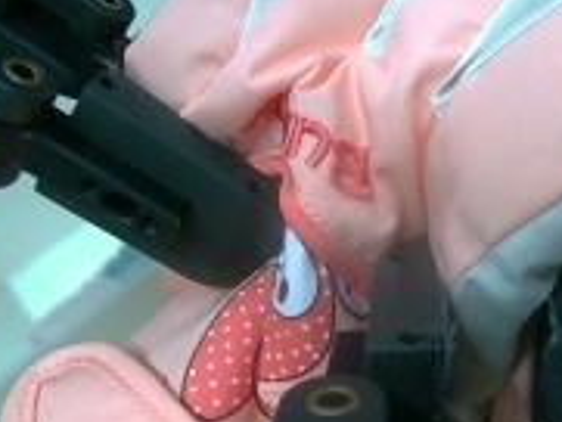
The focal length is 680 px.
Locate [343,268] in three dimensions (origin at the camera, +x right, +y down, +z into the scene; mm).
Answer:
(9, 8, 95)

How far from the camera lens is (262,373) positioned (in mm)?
97

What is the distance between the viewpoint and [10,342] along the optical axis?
1.347 feet

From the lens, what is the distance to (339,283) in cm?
9.6

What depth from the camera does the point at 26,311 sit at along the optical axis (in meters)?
0.428

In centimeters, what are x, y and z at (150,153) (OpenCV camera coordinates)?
(-2.0, -0.9, 11.4)

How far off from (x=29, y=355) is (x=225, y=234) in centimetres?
33.1

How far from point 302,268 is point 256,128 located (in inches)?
1.06

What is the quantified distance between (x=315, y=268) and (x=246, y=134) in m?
0.028

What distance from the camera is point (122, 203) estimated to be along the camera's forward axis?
0.390 ft

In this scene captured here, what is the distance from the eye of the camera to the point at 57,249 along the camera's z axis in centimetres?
46.0

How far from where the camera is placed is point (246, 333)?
3.92 inches

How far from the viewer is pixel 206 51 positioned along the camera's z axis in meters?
0.129

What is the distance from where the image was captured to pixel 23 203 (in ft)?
1.459

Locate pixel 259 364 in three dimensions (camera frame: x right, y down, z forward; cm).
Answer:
(-0.3, 2.2, 9.8)
